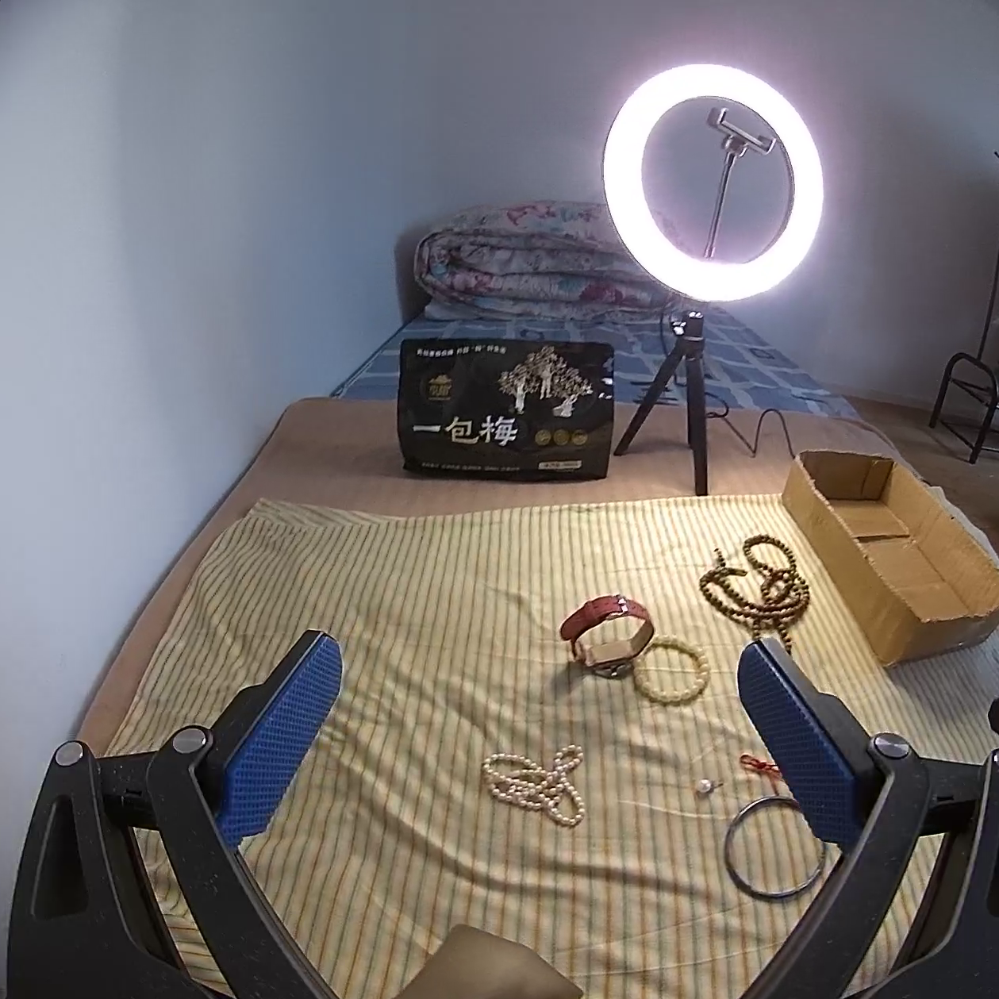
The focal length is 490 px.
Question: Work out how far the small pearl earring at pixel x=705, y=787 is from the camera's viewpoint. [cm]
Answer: 24.9 cm.

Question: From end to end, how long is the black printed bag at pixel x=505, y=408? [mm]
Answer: 235 mm.

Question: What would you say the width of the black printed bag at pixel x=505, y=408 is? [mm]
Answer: 151 mm.

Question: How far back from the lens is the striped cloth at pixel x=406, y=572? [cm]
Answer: 40.9 cm.

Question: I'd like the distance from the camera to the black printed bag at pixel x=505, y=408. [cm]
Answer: 51.4 cm.

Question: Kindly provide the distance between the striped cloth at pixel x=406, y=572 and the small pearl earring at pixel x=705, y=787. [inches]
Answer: 11.4 in.

